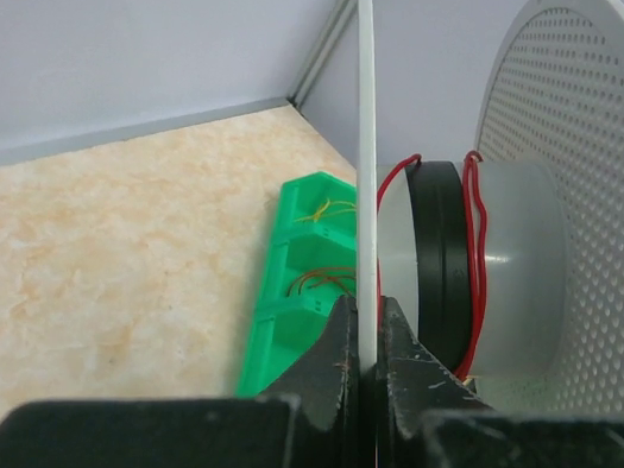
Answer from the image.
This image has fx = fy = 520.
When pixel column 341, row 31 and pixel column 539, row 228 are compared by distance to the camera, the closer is pixel column 539, row 228.
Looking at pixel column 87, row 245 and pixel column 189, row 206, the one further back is pixel column 189, row 206.
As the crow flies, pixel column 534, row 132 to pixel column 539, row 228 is 37 millimeters.
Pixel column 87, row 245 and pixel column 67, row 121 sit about 189 millimeters from each other.
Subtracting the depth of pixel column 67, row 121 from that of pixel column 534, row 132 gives -521 millimeters.
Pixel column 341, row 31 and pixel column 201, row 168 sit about 390 millimeters from each other.
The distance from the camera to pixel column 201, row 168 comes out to 762 millimeters.
